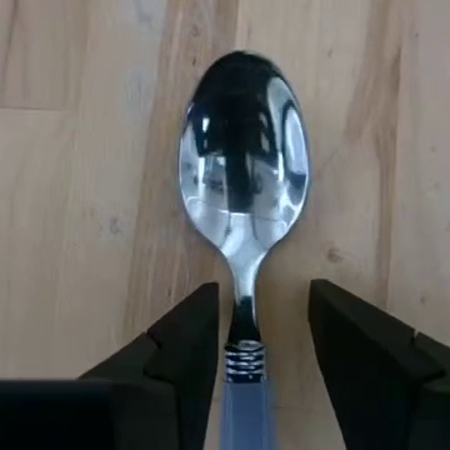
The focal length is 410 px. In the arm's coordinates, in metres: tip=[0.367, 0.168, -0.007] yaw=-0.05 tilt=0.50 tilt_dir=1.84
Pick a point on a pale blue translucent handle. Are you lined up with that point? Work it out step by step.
Pale blue translucent handle: pixel (248, 419)
Where the gripper would land: (262, 295)
Gap right in the image ≈ -0.003 m
Gap up in the image ≈ -0.027 m
Image right, in the arm's axes = (cos(yaw), sin(yaw)) = (cos(-0.05), sin(-0.05)) = (0.999, -0.050)
Image up, in the arm's axes = (-sin(yaw), cos(yaw)) = (0.050, 0.999)
Move = gap right · image right + gap up · image up = -0.003 · (0.999, -0.050) + (-0.027) · (0.050, 0.999) = (-0.004, -0.027) m
Target = tip + move = (0.367, 0.168) + (-0.004, -0.027) = (0.363, 0.141) m
Distance to move = √((-0.004)² + (-0.027)²) = 0.027 m
Lined up (within 0.02 m)? 0.027 ≥ 0.02, so no
